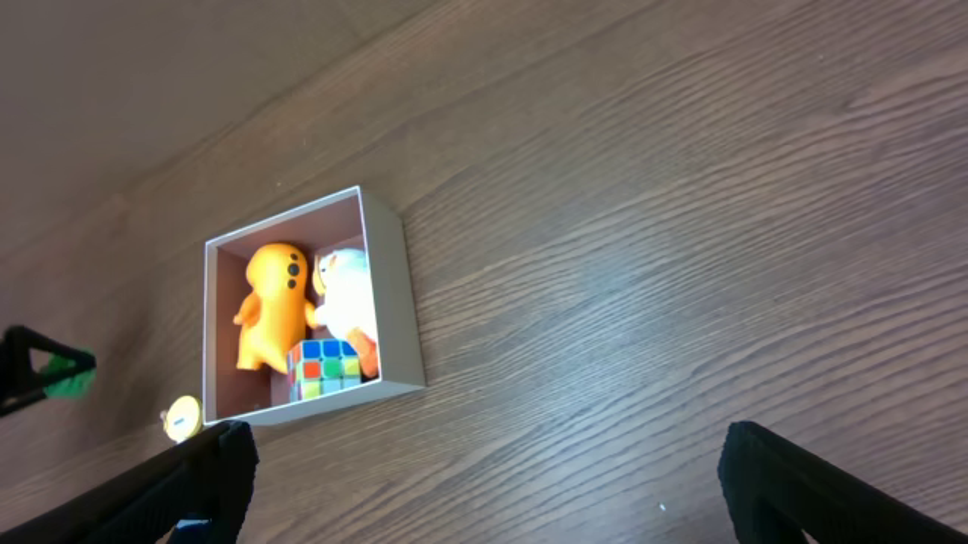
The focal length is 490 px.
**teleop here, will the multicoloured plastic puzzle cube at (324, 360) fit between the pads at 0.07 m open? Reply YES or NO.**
YES

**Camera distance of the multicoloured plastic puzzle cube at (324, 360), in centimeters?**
47.0 cm

